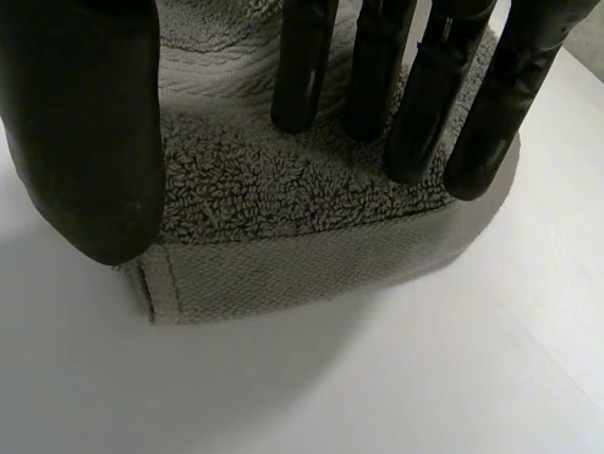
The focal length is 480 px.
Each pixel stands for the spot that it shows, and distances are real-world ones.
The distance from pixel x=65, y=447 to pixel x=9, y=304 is 52 mm.
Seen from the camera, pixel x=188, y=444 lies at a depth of 161 mm.
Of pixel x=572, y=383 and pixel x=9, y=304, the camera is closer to pixel x=9, y=304.
